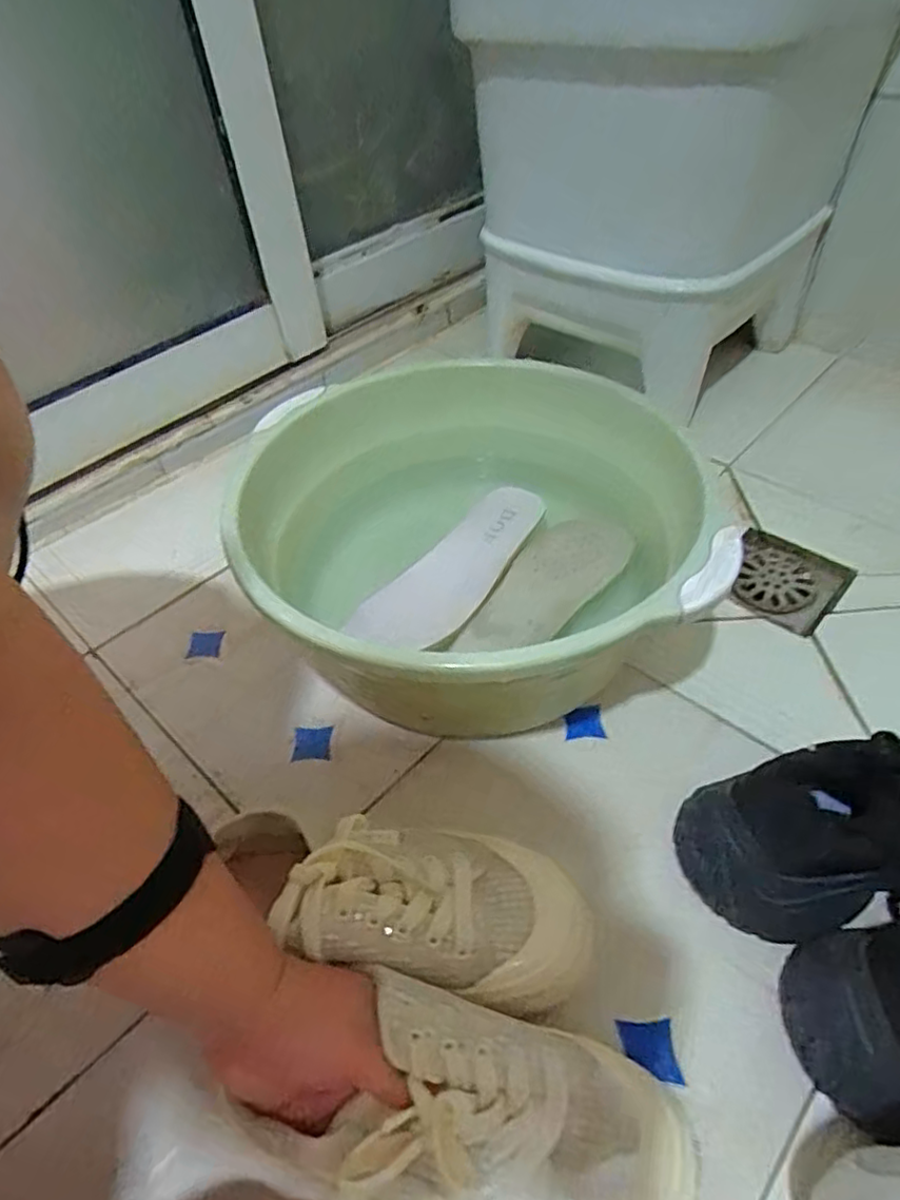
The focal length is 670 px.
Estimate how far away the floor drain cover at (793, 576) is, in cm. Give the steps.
Endpoints: (743, 536), (851, 584)
True size ≈ 11.4 cm
Size in pixels = sqrt((851 - 743)^2 + (584 - 536)^2) = 118 px
Depth = focal length * true size / size in pixels = 670 * 11.4 / 118 = 64.7 cm
